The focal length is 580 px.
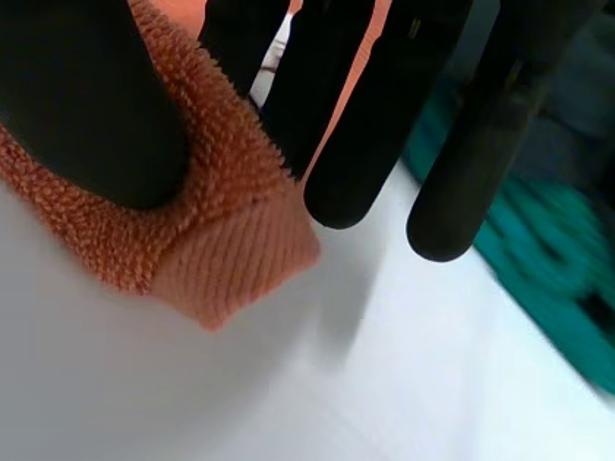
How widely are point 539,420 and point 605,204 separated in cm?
8.1

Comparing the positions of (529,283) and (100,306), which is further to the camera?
(529,283)

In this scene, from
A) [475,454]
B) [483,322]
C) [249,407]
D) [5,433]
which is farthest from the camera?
[483,322]

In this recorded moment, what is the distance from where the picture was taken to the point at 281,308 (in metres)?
0.152

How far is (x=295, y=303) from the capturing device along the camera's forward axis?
0.512 ft

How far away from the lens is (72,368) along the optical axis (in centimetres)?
10.7

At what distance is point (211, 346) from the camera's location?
130 mm

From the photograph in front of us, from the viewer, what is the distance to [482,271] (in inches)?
9.06

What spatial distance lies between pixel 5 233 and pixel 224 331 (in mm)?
53

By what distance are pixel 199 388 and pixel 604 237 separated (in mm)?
169

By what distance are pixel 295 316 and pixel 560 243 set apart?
121mm

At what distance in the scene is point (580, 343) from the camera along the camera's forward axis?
0.764 feet

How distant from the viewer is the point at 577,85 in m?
0.192

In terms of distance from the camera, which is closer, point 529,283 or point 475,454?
point 475,454

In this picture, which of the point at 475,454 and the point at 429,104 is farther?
the point at 429,104

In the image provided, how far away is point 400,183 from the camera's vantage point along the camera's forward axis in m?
0.224

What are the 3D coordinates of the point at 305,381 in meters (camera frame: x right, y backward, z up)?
(-0.001, -0.142, -0.037)

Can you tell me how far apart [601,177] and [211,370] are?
160 millimetres

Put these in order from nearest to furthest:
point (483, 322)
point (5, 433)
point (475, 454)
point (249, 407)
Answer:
1. point (5, 433)
2. point (249, 407)
3. point (475, 454)
4. point (483, 322)

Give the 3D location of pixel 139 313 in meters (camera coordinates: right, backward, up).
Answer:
(-0.036, -0.123, -0.018)

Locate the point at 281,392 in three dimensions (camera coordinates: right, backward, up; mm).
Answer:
(-6, -136, -39)

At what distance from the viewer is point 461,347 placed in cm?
19.4

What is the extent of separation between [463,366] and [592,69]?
0.338 ft
